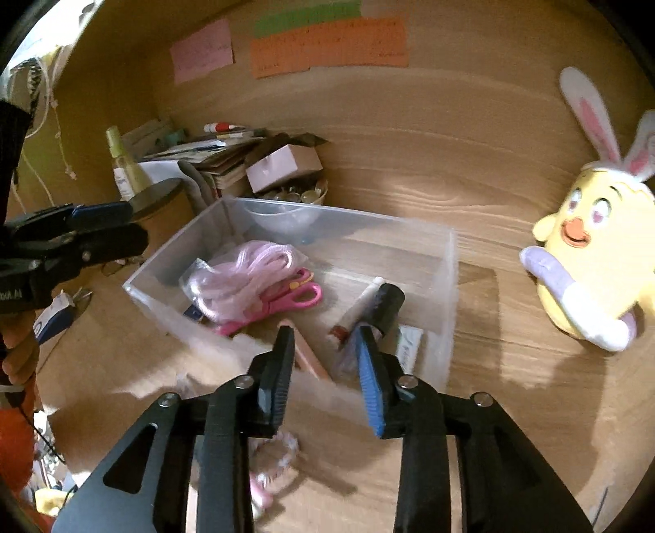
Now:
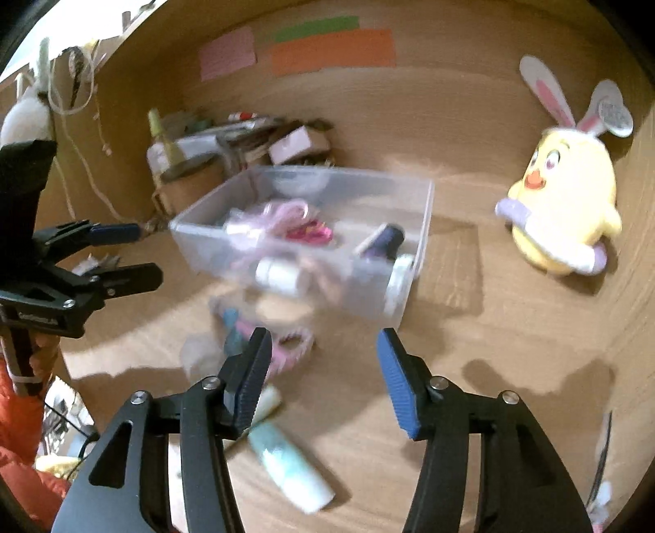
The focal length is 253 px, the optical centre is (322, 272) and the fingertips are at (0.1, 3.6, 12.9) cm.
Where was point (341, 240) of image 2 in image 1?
[333, 297]
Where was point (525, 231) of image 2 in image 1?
[559, 301]
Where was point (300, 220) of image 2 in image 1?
[283, 272]
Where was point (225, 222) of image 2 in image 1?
[190, 277]
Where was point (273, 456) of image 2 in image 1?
out of view
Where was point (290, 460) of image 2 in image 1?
out of view
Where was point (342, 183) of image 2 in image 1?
[336, 221]
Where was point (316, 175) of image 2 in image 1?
[304, 209]
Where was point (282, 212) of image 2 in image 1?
[260, 262]
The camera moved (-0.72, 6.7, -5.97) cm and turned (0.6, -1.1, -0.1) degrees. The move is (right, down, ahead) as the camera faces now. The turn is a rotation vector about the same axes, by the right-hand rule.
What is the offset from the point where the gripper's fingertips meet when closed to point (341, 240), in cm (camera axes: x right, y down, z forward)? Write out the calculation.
In image 1: (333, 297)
Lens distortion: small
Without the rotation = (333, 297) rotated by (-0.6, 1.1, 0.1) degrees = (338, 300)
Shift in y = 300 − 240 = 60 px
Pixels from centre = 300 − 272 = 28 px
Depth = (focal length × move down − pixels from centre × move ahead) / shift = (253 × 6.7 − 28 × (-5.97)) / 60 = (1695.1 − (-167.16)) / 60 = 1862.26 / 60 = 31.0 cm
Right of the camera = (x − centre x) × depth / focal length = (341 − 322) × 31.0 / 253 = 2.3 cm
Down from the camera = (y − centre y) × depth / focal length = (240 − 272) × 31.0 / 253 = -3.9 cm
From the fingertips = (right, down, depth) − fingertips = (2.3, -3.9, 31.0) − (0.1, 3.6, 12.9) = (2.2, -7.5, 18.1) cm
Between the fingers? no
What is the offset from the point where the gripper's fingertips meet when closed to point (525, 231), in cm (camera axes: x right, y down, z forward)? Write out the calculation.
In image 1: (559, 301)
Lens distortion: too large to triangulate
Estimated depth ≈ 19.3 cm
Right of the camera ≈ 20.6 cm
Down from the camera ≈ -4.1 cm
From the fingertips = (right, down, depth) − fingertips = (20.6, -4.1, 19.3) − (0.1, 3.6, 12.9) = (20.5, -7.7, 6.4) cm
Between the fingers? no
